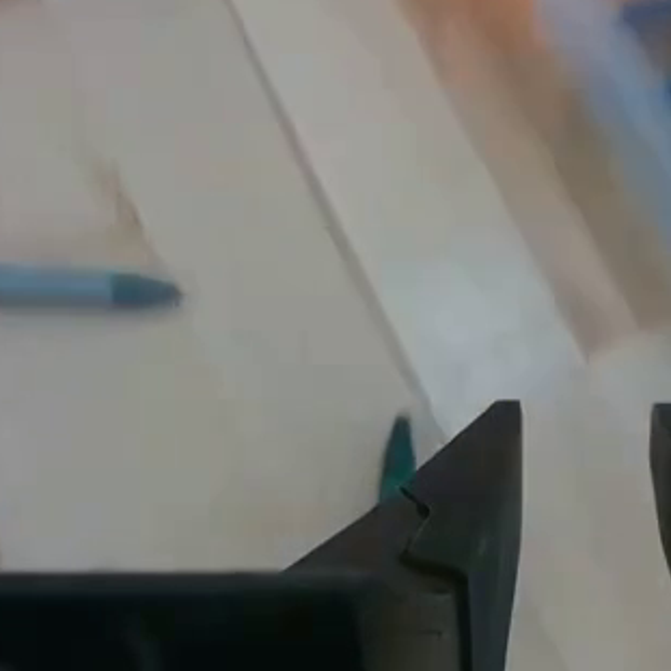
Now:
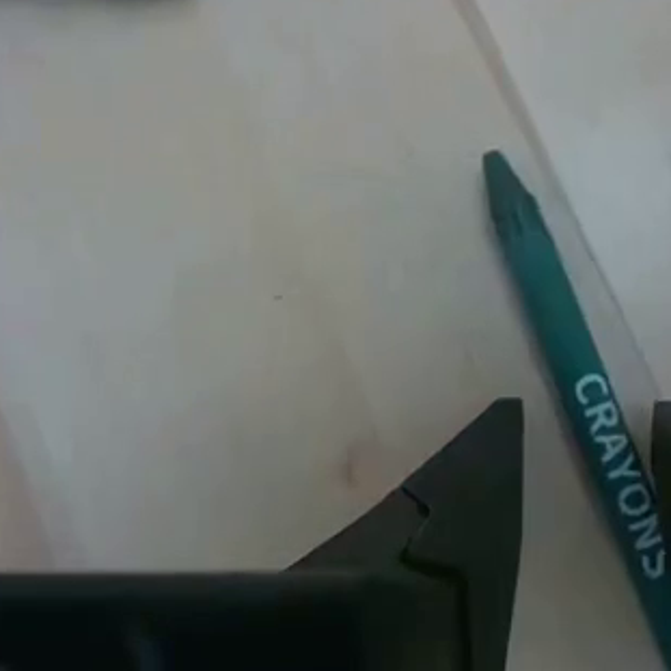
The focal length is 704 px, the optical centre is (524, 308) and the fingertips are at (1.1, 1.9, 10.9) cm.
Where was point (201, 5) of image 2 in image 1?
[189, 314]
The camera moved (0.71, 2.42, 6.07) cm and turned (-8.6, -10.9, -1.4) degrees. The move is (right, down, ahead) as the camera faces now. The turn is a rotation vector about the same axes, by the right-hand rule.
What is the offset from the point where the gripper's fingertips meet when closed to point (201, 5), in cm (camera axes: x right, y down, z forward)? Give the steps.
Match in image 1: (189, 314)
Lens distortion: small
With the camera's turn undone = (189, 314) rotated by (8.6, 10.9, 1.4) degrees = (340, 204)
Parallax in y = 204 - 5 = 199 px
Pixels from centre = 204 - 308 = -104 px
Depth = (focal length · move down - pixels from centre · move ahead) / parallax = (704 · 2.42 - (-104) · 6.07) / 199 = (1703.68 - (-631.28)) / 199 = 2334.96 / 199 = 11.7 cm
Right of the camera = (x - centre x) · depth / focal length = (201 - 524) · 11.7 / 704 = -5.4 cm
Down from the camera = (y - centre y) · depth / focal length = (5 - 308) · 11.7 / 704 = -5.0 cm
Offset = (right, down, depth) - fingertips = (-5.4, -5.0, 11.7) - (1.1, 1.9, 10.9) = (-6.5, -6.9, 0.8) cm
Is that point where the fingertips would close? no
